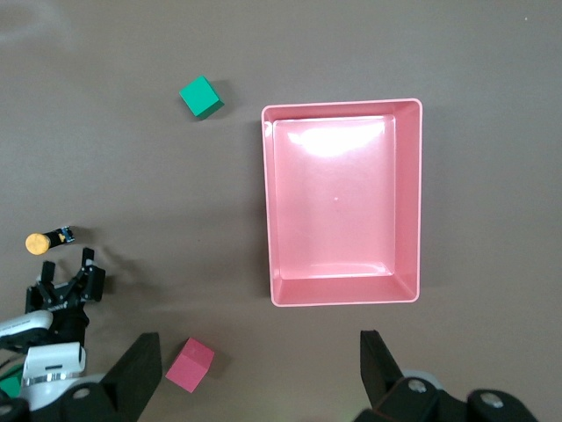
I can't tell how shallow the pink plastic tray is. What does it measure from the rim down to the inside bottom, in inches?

3.2 inches

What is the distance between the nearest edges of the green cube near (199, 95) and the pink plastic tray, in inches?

2.9 inches

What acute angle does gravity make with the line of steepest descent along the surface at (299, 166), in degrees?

90°

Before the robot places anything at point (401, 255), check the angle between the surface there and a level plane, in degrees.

79°

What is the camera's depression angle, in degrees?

80°

